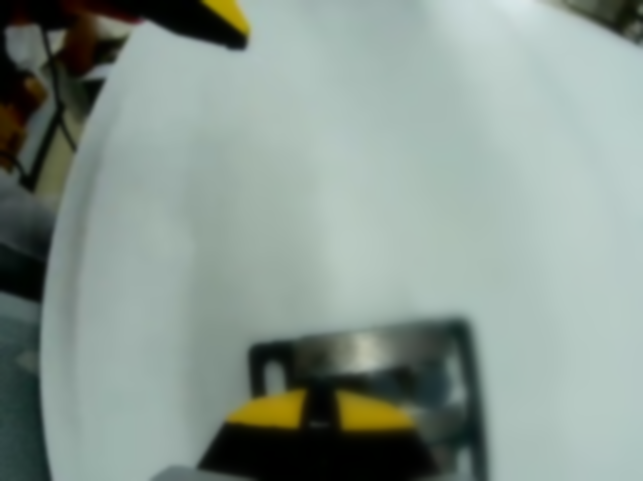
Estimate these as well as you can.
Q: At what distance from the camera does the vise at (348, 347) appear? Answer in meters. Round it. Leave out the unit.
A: 0.15
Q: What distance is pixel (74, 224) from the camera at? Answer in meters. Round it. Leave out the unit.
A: 0.22
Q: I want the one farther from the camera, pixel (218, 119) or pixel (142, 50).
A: pixel (142, 50)
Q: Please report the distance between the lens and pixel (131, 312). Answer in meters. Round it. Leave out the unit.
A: 0.20
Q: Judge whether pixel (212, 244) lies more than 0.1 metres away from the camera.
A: yes
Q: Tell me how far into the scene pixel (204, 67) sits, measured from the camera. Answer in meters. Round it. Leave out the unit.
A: 0.29
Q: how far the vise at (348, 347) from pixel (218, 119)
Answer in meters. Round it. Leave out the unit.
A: 0.22
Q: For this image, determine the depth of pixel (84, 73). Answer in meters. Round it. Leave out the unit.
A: 0.57
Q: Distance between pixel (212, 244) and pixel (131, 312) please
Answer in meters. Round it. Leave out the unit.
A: 0.08
